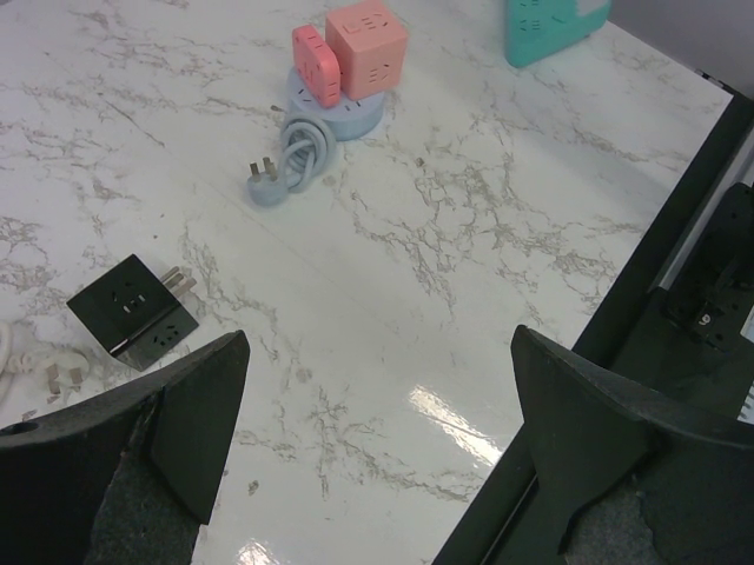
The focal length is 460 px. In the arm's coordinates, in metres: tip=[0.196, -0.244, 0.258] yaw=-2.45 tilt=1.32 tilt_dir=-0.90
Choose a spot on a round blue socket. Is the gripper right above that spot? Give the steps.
Round blue socket: at (351, 120)
Going straight down, the gripper lands at: (359, 437)
Gap right in the image ≈ -0.014 m
Gap up in the image ≈ 0.295 m
Image right, in the arm's axes = (cos(yaw), sin(yaw)) = (cos(-2.45), sin(-2.45)) = (-0.770, -0.638)
Image up, in the arm's axes = (-sin(yaw), cos(yaw)) = (0.638, -0.770)
Move = gap right × image right + gap up × image up = -0.014 × (-0.770, -0.638) + 0.295 × (0.638, -0.770) = (0.199, -0.218) m
New position = tip + move = (0.196, -0.244) + (0.199, -0.218) = (0.395, -0.462) m
Length of the move = √(0.199² + (-0.218)²) = 0.295 m
Lined up (within 0.02 m)? 0.295 ≥ 0.02, so no
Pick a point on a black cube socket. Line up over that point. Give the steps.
Black cube socket: at (130, 308)
Going straight down, the gripper lands at: (359, 437)
Gap right in the image ≈ -0.170 m
Gap up in the image ≈ 0.080 m
Image right, in the arm's axes = (cos(yaw), sin(yaw)) = (cos(-2.45), sin(-2.45)) = (-0.770, -0.638)
Image up, in the arm's axes = (-sin(yaw), cos(yaw)) = (0.638, -0.770)
Move = gap right × image right + gap up × image up = -0.170 × (-0.770, -0.638) + 0.080 × (0.638, -0.770) = (0.182, 0.047) m
New position = tip + move = (0.196, -0.244) + (0.182, 0.047) = (0.378, -0.197) m
Length of the move = √(0.182² + 0.047²) = 0.188 m
Already lined up (within 0.02 m)? 0.188 ≥ 0.02, so no
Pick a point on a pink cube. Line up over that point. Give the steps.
Pink cube: at (368, 38)
Going straight down, the gripper lands at: (359, 437)
Gap right in the image ≈ -0.001 m
Gap up in the image ≈ 0.336 m
Image right, in the arm's axes = (cos(yaw), sin(yaw)) = (cos(-2.45), sin(-2.45)) = (-0.770, -0.638)
Image up, in the arm's axes = (-sin(yaw), cos(yaw)) = (0.638, -0.770)
Move = gap right × image right + gap up × image up = -0.001 × (-0.770, -0.638) + 0.336 × (0.638, -0.770) = (0.215, -0.258) m
New position = tip + move = (0.196, -0.244) + (0.215, -0.258) = (0.411, -0.502) m
Length of the move = √(0.215² + (-0.258)²) = 0.336 m
Already lined up (within 0.02 m)? 0.336 ≥ 0.02, so no
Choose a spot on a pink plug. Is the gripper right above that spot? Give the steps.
Pink plug: at (315, 61)
Going straight down, the gripper lands at: (359, 437)
Gap right in the image ≈ -0.048 m
Gap up in the image ≈ 0.311 m
Image right, in the arm's axes = (cos(yaw), sin(yaw)) = (cos(-2.45), sin(-2.45)) = (-0.770, -0.638)
Image up, in the arm's axes = (-sin(yaw), cos(yaw)) = (0.638, -0.770)
Move = gap right × image right + gap up × image up = -0.048 × (-0.770, -0.638) + 0.311 × (0.638, -0.770) = (0.235, -0.209) m
New position = tip + move = (0.196, -0.244) + (0.235, -0.209) = (0.431, -0.453) m
Length of the move = √(0.235² + (-0.209)²) = 0.314 m
Lined up (within 0.02 m)? 0.314 ≥ 0.02, so no
